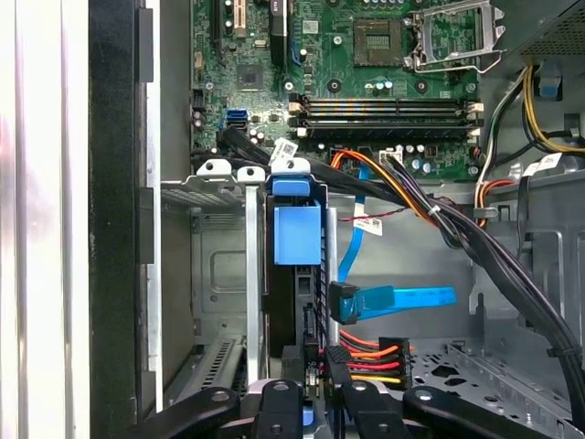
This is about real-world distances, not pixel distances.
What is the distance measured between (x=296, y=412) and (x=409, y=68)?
0.982ft

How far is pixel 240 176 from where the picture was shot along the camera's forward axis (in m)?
0.16

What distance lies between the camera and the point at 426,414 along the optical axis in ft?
0.33

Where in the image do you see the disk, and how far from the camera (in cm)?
[295,237], 16.4 cm

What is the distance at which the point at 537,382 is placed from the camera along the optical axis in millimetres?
250

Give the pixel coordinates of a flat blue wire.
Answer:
[402, 299]

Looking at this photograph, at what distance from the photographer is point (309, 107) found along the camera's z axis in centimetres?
29.7

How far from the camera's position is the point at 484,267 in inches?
8.65

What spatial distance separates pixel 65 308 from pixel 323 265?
0.27 metres

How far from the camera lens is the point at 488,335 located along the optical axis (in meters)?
0.31

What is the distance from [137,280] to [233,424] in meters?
0.07

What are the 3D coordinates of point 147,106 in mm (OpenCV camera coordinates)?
(-60, -50, 153)

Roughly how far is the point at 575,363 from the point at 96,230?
24.1 centimetres

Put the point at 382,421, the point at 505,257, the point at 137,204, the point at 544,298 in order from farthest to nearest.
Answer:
the point at 505,257, the point at 544,298, the point at 137,204, the point at 382,421

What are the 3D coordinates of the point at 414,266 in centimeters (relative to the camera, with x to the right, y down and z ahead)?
(11.2, 3.9, 32.6)

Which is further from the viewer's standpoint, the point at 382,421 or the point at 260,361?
the point at 260,361

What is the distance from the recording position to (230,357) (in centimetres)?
26.0

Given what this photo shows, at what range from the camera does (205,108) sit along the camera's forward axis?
298 mm

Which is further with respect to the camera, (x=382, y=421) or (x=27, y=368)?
(x=27, y=368)
